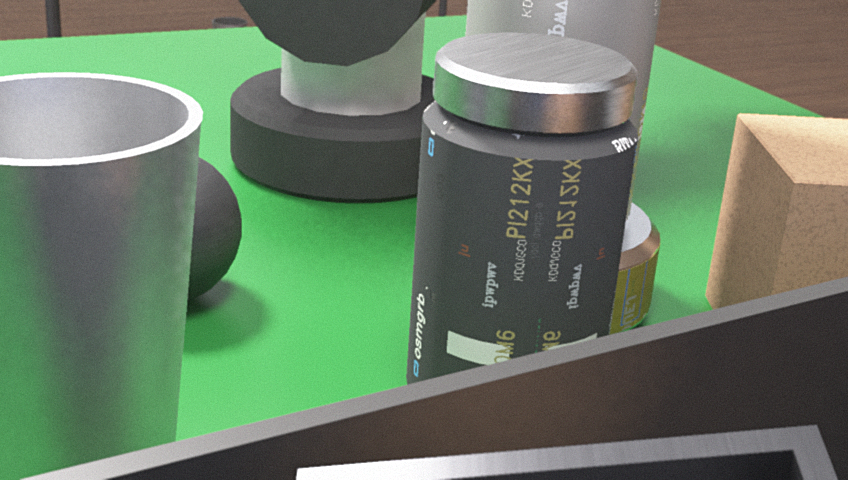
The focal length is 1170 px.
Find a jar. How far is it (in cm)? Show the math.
Pixel: (519, 199)
Edge pixels: (417, 205), (625, 218)
Span in the image = sqrt((625 - 417)^2 + (218 - 205)^2) = 208 px
True span: about 6.1 cm
Distance = focal length * true span / span in the image = 1170 * 6.1 / 208 = 34.3 cm
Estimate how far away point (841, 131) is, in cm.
41.6
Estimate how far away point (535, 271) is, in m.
0.328
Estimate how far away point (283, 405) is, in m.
0.370
